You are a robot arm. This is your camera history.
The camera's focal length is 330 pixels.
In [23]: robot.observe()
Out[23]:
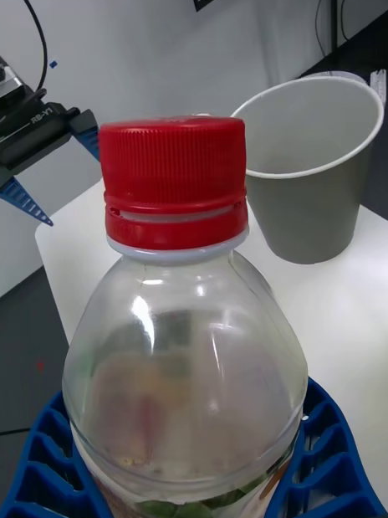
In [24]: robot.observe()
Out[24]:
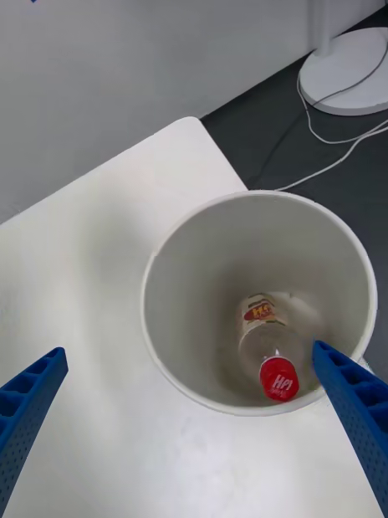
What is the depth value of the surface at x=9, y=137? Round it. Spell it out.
one hundred forty-six centimetres

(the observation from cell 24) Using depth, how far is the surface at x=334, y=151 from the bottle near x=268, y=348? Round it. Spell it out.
one hundred forty-two centimetres

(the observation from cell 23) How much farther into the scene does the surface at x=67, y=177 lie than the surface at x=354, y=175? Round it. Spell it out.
one hundred thirty-five centimetres

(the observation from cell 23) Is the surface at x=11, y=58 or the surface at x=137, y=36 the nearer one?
the surface at x=11, y=58

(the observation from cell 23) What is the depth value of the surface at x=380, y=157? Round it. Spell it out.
one hundred fifty-eight centimetres

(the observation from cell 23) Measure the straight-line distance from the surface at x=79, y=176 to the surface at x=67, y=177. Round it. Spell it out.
six centimetres

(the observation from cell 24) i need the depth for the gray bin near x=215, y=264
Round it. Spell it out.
forty-two centimetres

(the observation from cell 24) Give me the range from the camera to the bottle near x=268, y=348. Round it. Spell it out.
thirty-two centimetres

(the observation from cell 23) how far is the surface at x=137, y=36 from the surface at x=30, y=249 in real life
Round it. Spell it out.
one hundred twenty-five centimetres

